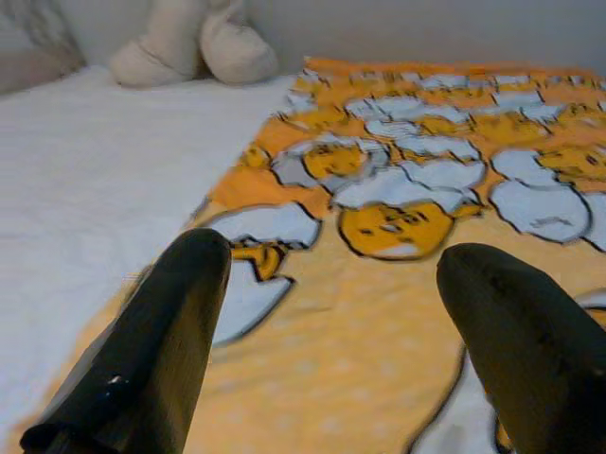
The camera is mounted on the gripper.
How far is the spot at pixel (408, 107) from where the picture was taken? Spell it out.

Seventy-nine centimetres.

Tell me how far into the scene the spot at pixel (315, 114) sits, measured from the camera. Spell it out.

Seventy-seven centimetres.

Compare the depth of the spot at pixel (233, 398) and the spot at pixel (380, 78); which is closer to the camera?

The spot at pixel (233, 398).

is the spot at pixel (502, 266) further away than 5 centimetres from cam

Yep.

What is the Euclidean distance between the spot at pixel (380, 78) and the spot at pixel (233, 398)? Spell it out.

Ninety-two centimetres.

Roughly how far is the spot at pixel (502, 266) from the spot at pixel (80, 220) in the actual scene? Spell it out.

Fifty-two centimetres.

Need depth of the spot at pixel (80, 220) from the camera. Spell it out.

Forty-nine centimetres.

